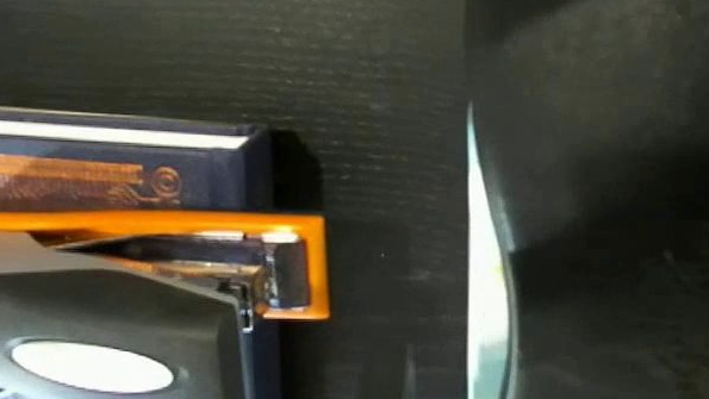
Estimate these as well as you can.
How much extra depth does the stapler at (81, 324) have over the point at (627, 56)? (Unit: mm) No need to be exact. Leave out the unit. -> 84
Measure the straight-line distance from the stapler at (81, 324) to the black eyeglass case at (676, 214). (Unit: mm) No need to be exact. Leave out the unit. -> 147
How far are the point at (397, 323) and the point at (627, 56) from each other? (Unit: mm) No need to be exact. Leave out the unit. -> 222
What depth would a depth sensor at the camera report for the point at (342, 280)? (Unit: mm) No need to be exact. Leave out the unit. -> 347
